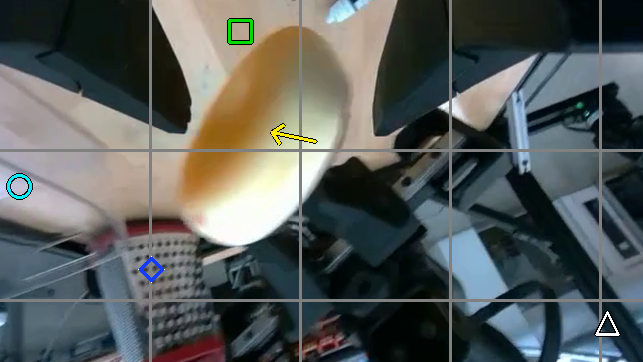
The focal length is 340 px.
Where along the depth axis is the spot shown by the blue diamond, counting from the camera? ~46.9 cm
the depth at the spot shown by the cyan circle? ~34.7 cm
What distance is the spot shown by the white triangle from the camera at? ~53.0 cm
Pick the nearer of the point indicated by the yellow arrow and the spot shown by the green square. the point indicated by the yellow arrow
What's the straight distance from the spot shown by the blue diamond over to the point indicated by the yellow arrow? ~45.8 cm
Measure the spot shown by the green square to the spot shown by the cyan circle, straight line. ~28.5 cm
